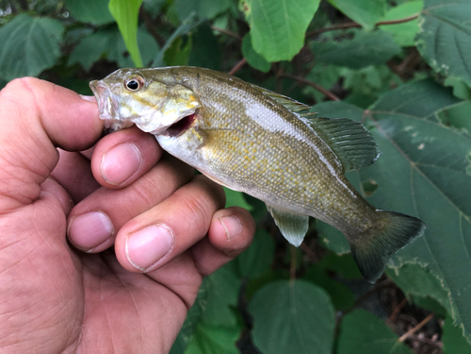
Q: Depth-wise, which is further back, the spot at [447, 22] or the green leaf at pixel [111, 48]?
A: The green leaf at pixel [111, 48]
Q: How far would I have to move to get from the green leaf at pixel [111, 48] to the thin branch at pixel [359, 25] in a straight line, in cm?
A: 16.4 cm
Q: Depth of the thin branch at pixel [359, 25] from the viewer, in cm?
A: 24.2 cm
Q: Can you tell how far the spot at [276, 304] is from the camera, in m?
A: 0.252 m
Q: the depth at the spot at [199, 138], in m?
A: 0.142 m
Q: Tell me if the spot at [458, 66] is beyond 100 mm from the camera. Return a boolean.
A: True
